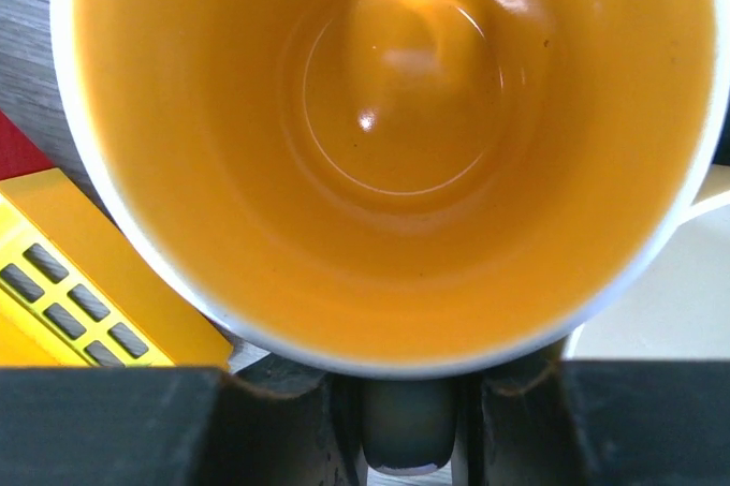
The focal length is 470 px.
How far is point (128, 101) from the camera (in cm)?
6.6
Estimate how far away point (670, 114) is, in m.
0.070
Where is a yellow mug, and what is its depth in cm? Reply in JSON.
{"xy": [396, 150], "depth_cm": 13.8}
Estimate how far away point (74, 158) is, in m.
0.175
